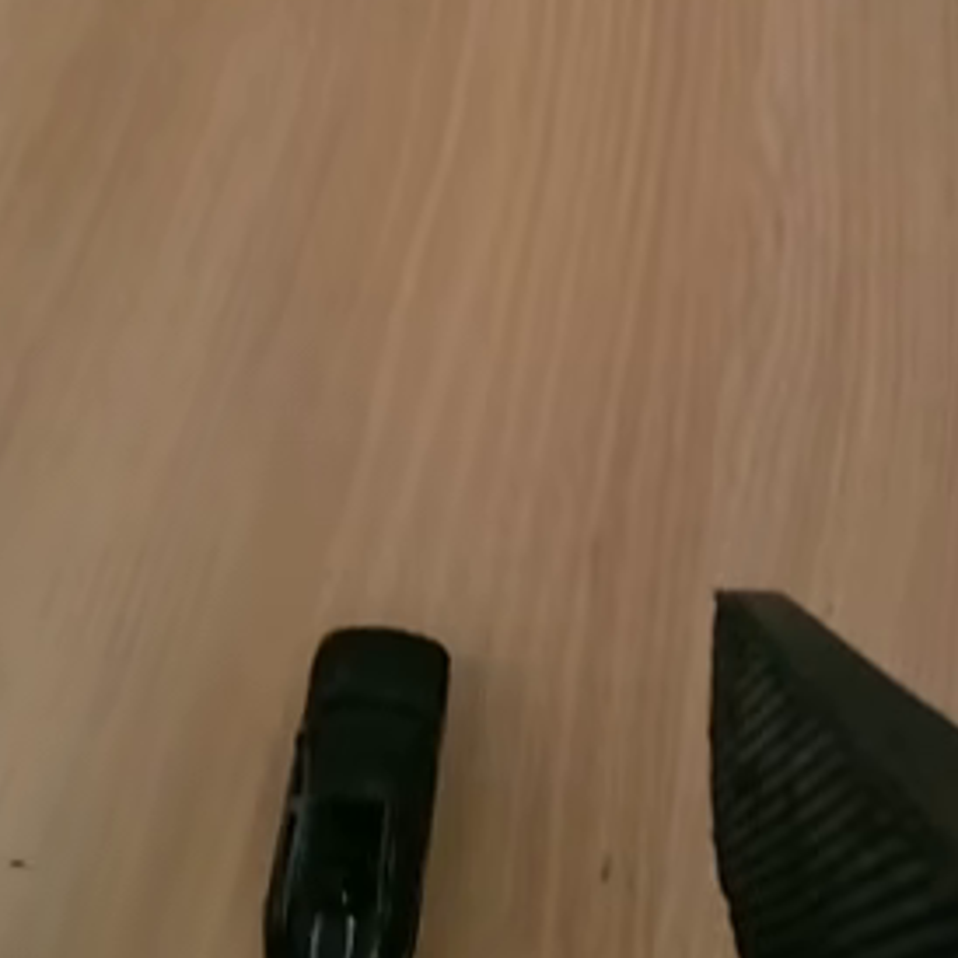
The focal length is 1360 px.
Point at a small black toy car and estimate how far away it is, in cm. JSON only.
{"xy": [361, 788], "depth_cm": 24.8}
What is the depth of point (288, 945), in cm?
23.7
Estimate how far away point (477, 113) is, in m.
0.353
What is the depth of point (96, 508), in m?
0.298
